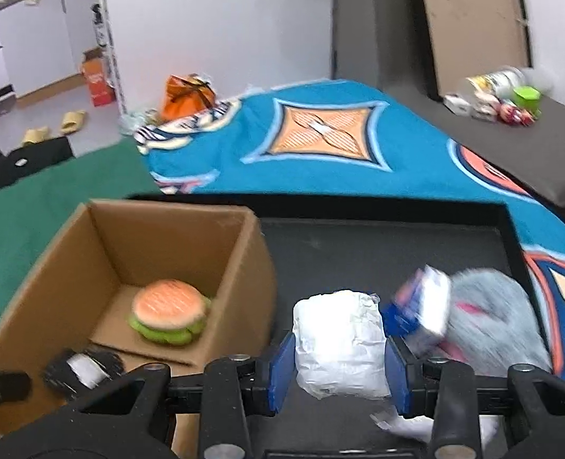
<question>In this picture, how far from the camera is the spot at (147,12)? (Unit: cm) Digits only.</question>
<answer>131.7</answer>
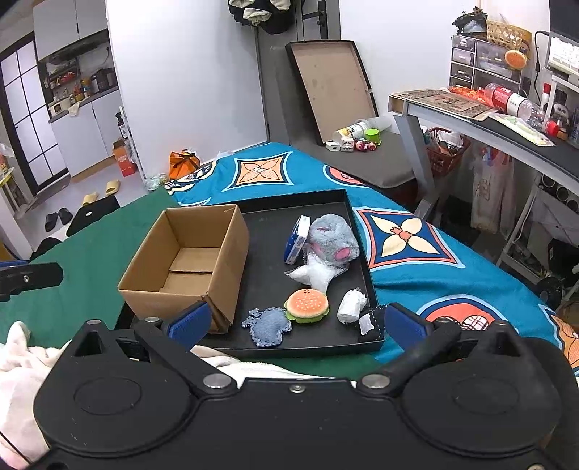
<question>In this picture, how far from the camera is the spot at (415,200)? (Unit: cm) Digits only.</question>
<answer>82.0</answer>
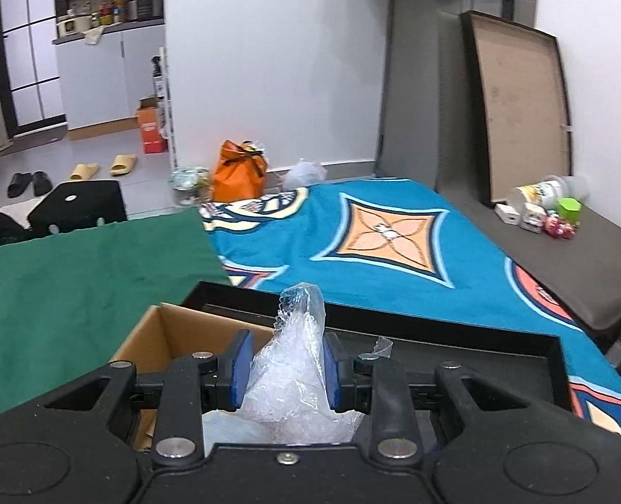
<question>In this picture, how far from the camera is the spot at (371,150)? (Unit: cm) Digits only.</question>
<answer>175.3</answer>
